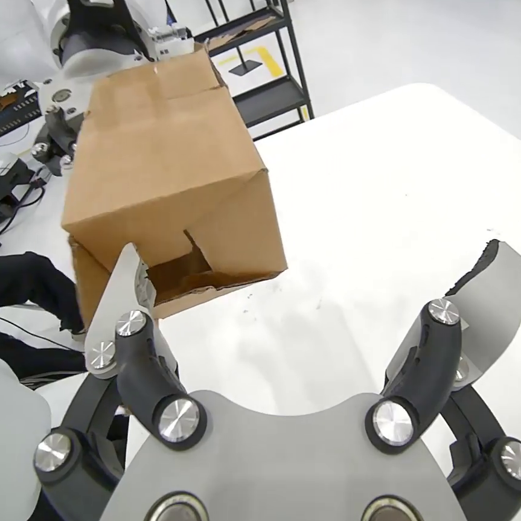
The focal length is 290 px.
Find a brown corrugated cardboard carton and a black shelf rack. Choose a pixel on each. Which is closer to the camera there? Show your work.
Brown corrugated cardboard carton: pixel (168, 174), depth ≈ 11.9 cm
Black shelf rack: pixel (284, 95), depth ≈ 126.0 cm
Depths: 11.9 < 126.0
Closer: brown corrugated cardboard carton
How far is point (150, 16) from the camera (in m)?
0.23
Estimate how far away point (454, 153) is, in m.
0.42
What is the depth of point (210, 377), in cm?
32.4
